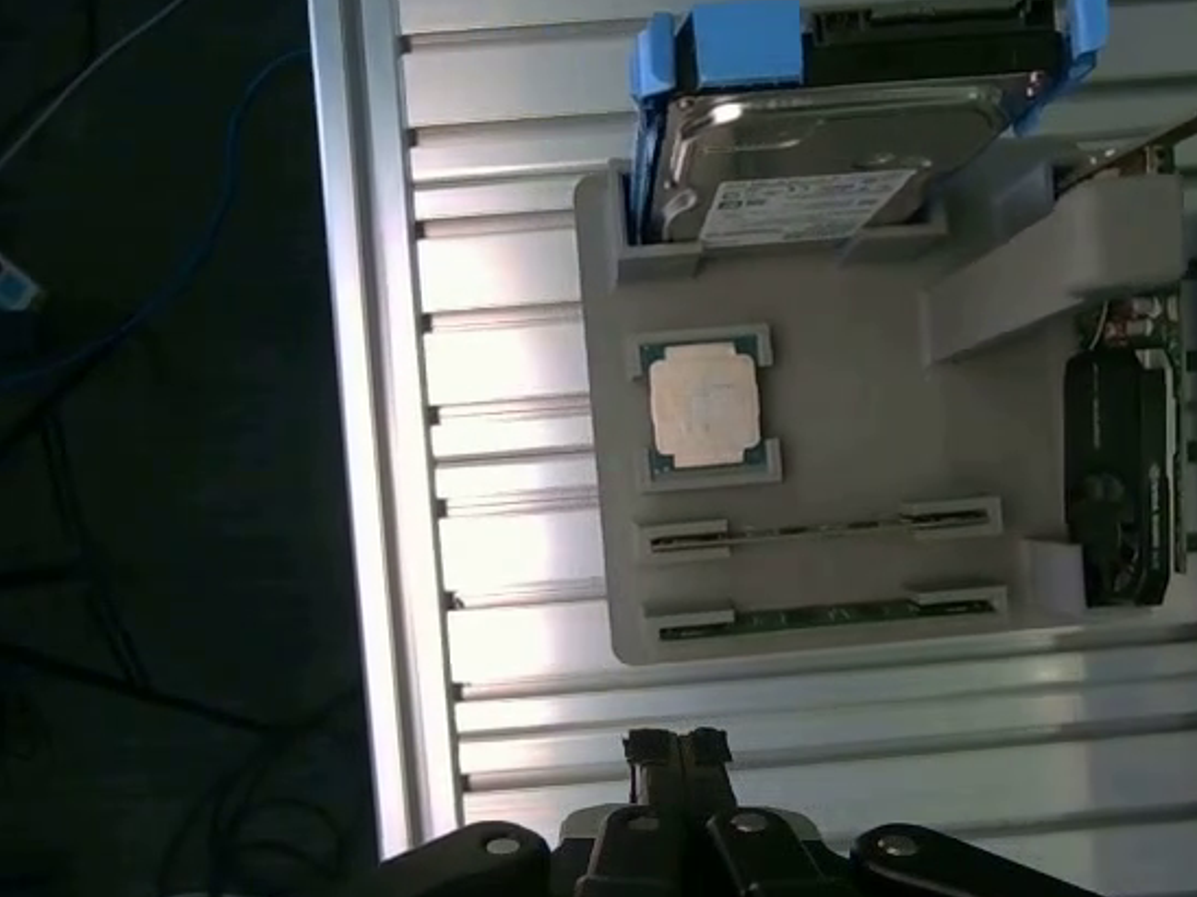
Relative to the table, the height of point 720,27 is 16.0 centimetres.
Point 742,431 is 2.1 centimetres above the table.
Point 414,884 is 27.9 centimetres above the table.
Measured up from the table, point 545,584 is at 0.0 centimetres.
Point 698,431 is 2.2 centimetres above the table.
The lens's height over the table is 37.1 centimetres.
